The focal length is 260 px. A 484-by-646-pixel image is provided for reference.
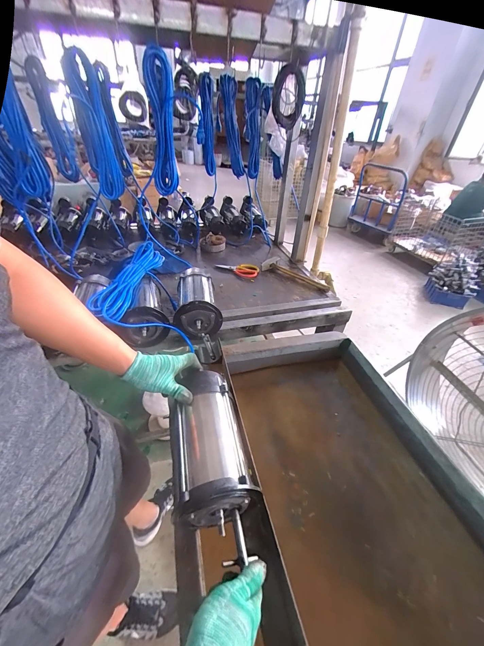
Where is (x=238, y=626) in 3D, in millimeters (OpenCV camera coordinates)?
(-4, 336, 289)

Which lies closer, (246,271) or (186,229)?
(246,271)

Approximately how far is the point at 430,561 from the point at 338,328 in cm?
65.0

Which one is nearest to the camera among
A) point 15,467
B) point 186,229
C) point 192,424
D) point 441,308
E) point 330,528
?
point 15,467

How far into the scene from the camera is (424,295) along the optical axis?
94.65 inches

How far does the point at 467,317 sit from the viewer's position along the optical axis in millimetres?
831

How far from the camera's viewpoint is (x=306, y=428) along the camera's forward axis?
762 millimetres

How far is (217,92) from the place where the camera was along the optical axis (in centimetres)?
99.2

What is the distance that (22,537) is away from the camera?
10.34 inches

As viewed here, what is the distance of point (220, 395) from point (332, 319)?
0.599 metres

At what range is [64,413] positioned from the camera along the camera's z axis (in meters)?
0.323

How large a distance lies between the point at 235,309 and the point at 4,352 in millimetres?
729

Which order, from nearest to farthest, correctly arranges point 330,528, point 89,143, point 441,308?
1. point 330,528
2. point 89,143
3. point 441,308

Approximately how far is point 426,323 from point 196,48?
2417 millimetres

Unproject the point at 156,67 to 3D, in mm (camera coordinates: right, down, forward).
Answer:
(-227, -678, 693)

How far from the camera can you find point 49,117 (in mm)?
908

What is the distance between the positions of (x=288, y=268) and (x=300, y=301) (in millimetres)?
256

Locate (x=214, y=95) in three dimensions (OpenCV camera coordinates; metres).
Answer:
(-0.108, -0.881, 1.011)

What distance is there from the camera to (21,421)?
0.818ft

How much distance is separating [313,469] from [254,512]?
29.4cm

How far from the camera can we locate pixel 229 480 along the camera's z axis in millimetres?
392

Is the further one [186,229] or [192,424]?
[186,229]

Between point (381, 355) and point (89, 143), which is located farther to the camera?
point (381, 355)
